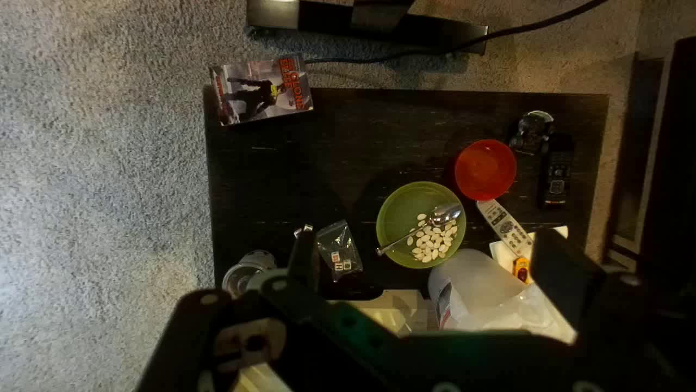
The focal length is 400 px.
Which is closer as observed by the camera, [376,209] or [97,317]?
[376,209]

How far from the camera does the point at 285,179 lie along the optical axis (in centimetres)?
80.8

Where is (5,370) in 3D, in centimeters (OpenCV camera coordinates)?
(-113.9, 56.5, 131.5)

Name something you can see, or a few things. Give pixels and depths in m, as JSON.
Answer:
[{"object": "small bag", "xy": [340, 250], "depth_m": 0.837}, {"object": "green bowl", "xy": [413, 218], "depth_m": 0.816}, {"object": "shelf", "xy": [402, 299], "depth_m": 0.848}]

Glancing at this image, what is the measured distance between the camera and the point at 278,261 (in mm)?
845

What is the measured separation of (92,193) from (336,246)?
2.820 feet

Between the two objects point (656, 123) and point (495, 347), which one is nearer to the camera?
point (495, 347)

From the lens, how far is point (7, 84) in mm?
1153

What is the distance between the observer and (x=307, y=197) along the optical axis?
2.679 ft

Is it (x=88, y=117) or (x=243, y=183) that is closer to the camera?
(x=243, y=183)

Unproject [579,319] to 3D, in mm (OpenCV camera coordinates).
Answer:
(73, 39, 127)

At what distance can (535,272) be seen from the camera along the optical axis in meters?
0.159

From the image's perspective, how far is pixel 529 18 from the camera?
1.123 m

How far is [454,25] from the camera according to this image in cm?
103.7

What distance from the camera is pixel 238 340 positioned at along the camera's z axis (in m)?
0.111

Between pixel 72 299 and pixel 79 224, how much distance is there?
256mm

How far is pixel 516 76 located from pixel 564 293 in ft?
3.801

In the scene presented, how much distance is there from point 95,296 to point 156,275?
8.37 inches
